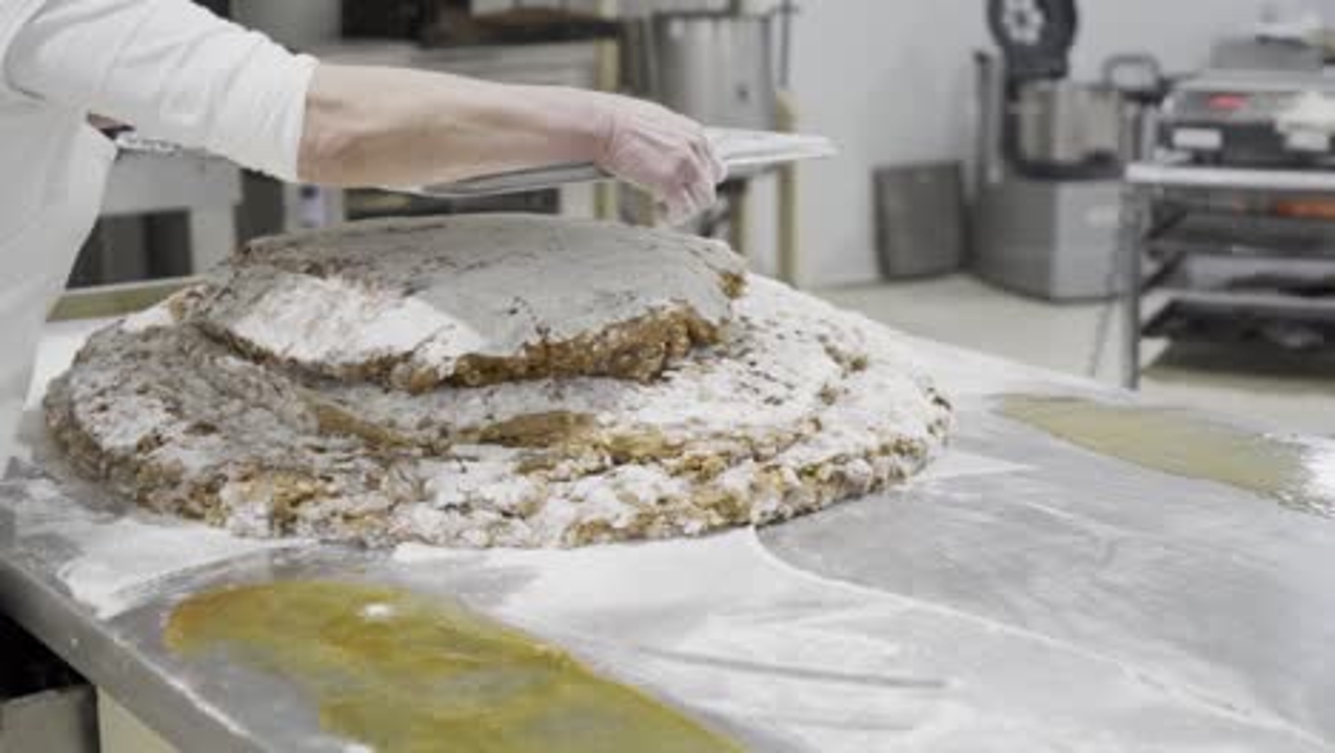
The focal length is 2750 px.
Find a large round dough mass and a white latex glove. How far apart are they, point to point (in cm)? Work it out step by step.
Large round dough mass: at (509, 432), depth: about 240.1 cm
White latex glove: at (660, 155), depth: about 242.9 cm
Difference across the image: about 27.7 cm
Depth difference = 242.9 - 240.1 = 2.8 cm
Total distance = sqrt(difference across the image^2 + depth difference^2) = sqrt(27.7^2 + 2.8^2) = 27.8 cm
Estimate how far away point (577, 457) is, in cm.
236.8
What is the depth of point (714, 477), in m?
2.363
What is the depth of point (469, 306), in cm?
245.6
